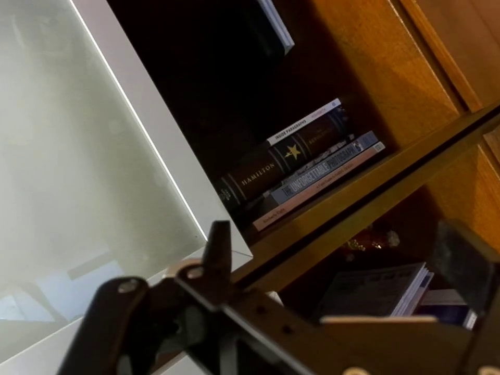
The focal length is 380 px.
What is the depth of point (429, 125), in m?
0.494
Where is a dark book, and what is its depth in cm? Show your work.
Location: (271, 163)
Opposite edges: (275, 144), (293, 171)
Apparent size = √((293 - 275)² + (171 - 144)²) = 32 px
Real size ≈ 4.3 cm
Depth = focal length × real size / apparent size = 380 × 4.3 / 32 = 51.1 cm
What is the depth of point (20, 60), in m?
0.243
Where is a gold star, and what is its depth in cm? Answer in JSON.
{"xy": [294, 152], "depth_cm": 51.4}
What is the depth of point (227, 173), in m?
0.463
